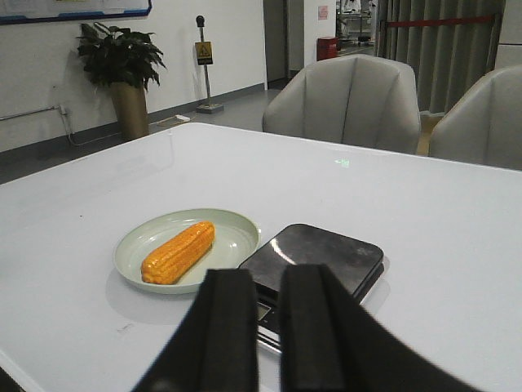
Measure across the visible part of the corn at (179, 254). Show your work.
Physical size: about 4.4 cm
Edges: (167, 241), (191, 266)
Size in the image = sqrt((191 - 167)^2 + (266 - 241)^2) = 35 px
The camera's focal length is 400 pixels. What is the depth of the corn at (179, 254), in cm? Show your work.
Depth = focal length * physical size / size in the image = 400 * 4.4 / 35 = 50.3 cm
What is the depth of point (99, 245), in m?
0.613
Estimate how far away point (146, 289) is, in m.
0.478
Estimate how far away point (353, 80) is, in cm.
123.8
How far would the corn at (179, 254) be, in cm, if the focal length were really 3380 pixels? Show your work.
Depth = focal length * physical size / size in the image = 3380 * 4.4 / 35 = 424.9 cm
